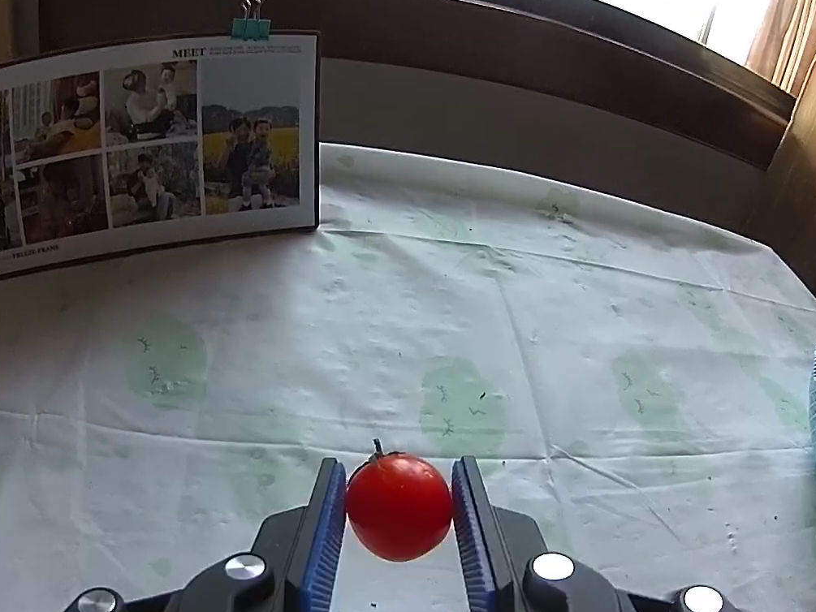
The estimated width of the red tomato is 2.9 centimetres.
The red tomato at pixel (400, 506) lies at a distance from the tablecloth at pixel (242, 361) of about 15.7 centimetres.
